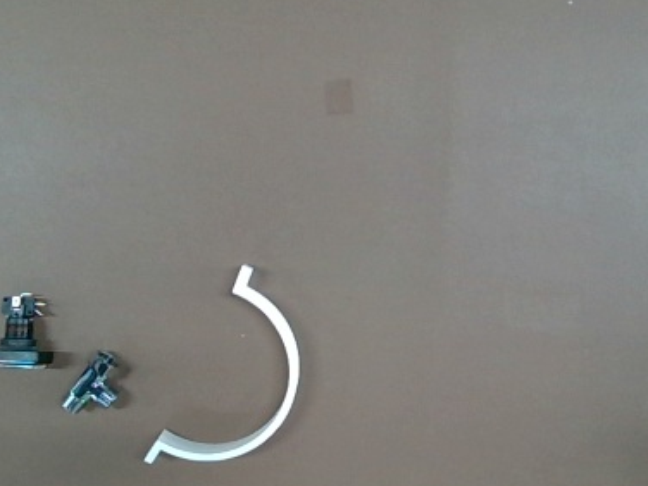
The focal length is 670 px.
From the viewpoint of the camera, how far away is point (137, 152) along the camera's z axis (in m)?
0.590

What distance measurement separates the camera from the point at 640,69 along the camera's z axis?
22.97 inches

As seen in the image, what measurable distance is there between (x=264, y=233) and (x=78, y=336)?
19.0 cm

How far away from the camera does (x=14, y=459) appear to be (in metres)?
0.595

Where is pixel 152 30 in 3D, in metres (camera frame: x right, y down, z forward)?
(-0.146, -0.181, 0.589)

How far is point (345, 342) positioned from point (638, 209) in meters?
0.283

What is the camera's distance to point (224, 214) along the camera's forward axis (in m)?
0.590

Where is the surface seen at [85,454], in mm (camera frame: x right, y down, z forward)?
(-216, 192, 594)

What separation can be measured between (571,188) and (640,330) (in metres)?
0.142

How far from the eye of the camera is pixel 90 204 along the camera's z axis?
591mm

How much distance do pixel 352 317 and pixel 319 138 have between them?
15.9 centimetres

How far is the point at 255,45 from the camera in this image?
23.14 inches

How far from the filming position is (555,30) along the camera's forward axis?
0.584 meters

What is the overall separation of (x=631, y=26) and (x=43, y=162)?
20.53 inches

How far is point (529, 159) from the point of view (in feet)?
1.922

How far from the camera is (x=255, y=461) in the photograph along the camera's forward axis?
592 mm

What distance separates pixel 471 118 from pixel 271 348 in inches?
10.51

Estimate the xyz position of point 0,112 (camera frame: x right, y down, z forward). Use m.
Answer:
(-0.279, -0.112, 0.591)
